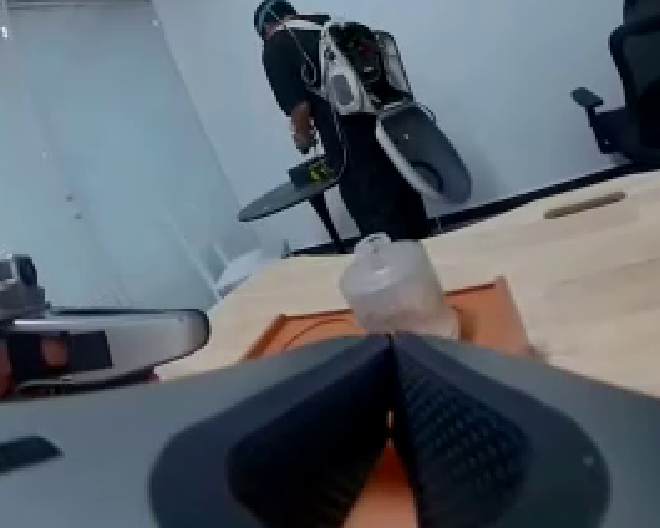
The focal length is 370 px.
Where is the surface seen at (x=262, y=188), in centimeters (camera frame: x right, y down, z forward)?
(-48.7, -52.5, 266.5)

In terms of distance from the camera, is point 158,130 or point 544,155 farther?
point 158,130

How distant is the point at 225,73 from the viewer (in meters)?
2.357

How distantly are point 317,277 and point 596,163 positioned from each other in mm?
1782

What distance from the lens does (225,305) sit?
0.786m

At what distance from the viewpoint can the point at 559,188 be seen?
1799 millimetres

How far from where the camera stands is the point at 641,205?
0.376 meters

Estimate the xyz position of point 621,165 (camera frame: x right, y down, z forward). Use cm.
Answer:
(152.9, -43.4, 158.2)

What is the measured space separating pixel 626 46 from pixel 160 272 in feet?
8.327

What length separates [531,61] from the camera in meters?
1.534

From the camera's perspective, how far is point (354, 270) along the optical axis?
28.2 centimetres

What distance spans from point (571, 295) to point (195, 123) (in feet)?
8.806

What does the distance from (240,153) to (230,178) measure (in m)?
0.226

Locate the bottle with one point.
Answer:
(392, 285)

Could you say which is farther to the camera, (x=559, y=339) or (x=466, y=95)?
(x=466, y=95)

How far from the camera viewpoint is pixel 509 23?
1.484m

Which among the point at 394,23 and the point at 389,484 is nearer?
the point at 389,484

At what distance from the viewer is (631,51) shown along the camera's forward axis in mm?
809
